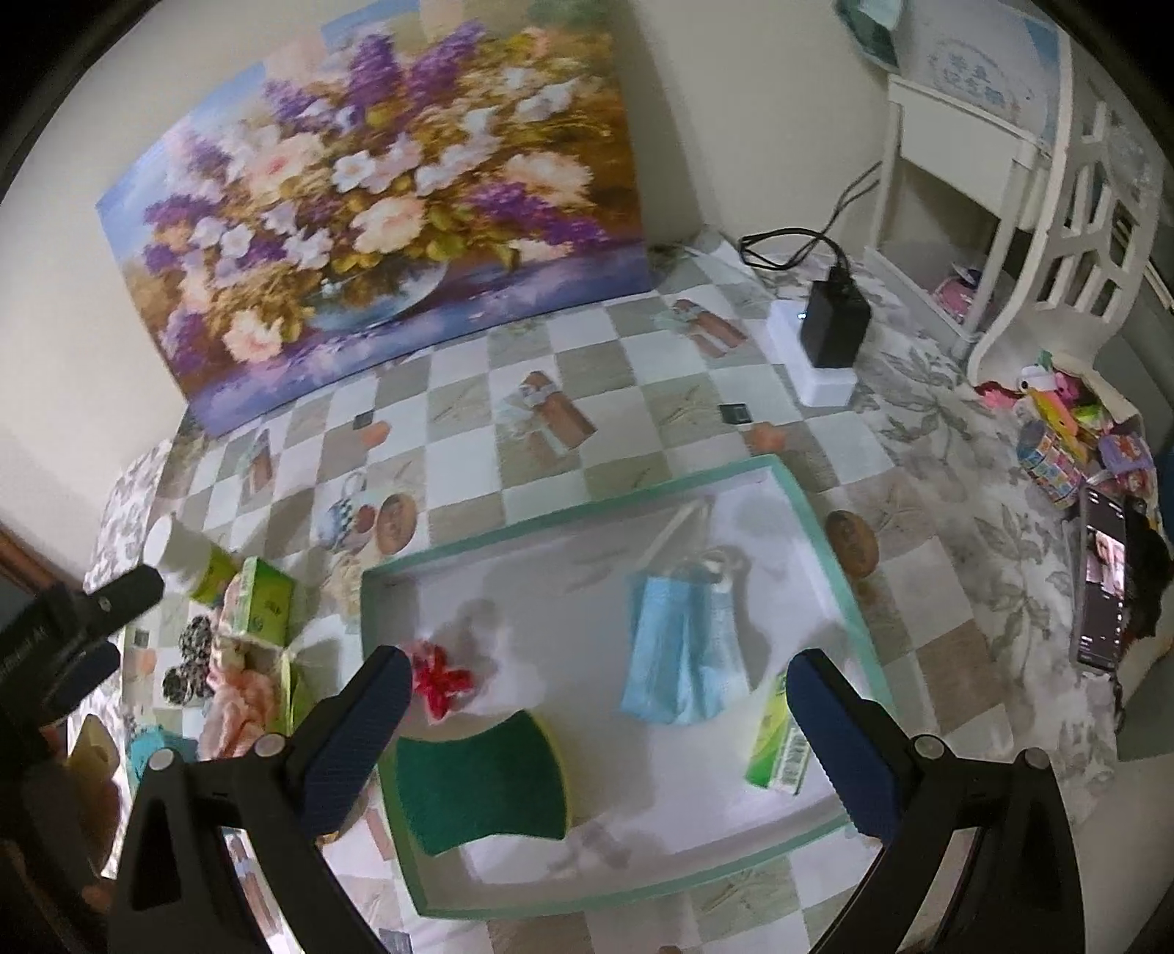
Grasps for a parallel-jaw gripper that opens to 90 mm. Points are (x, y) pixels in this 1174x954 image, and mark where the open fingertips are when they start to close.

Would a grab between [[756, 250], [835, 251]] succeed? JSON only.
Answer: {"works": true}

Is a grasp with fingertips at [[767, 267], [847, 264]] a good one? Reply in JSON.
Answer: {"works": true}

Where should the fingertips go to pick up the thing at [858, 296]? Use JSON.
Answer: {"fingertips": [[787, 273], [856, 272]]}

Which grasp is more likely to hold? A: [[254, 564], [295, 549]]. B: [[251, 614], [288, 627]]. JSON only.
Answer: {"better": "B", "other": "slips"}

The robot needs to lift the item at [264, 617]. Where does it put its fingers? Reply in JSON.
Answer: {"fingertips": [[264, 660], [277, 561]]}

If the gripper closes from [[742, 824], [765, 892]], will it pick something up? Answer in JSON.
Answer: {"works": true}

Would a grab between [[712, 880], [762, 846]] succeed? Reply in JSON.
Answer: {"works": false, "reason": "too_narrow"}

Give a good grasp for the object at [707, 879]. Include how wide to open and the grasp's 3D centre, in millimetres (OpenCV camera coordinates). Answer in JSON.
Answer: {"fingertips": [[738, 842], [750, 880]], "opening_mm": 28, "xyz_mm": [85, 195, 190]}

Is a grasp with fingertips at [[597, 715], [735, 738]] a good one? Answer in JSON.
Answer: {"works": false, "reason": "slips"}

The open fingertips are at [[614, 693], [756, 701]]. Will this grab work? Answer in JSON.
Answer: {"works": true}

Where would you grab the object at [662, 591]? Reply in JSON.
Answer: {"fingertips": [[616, 660], [747, 641]]}

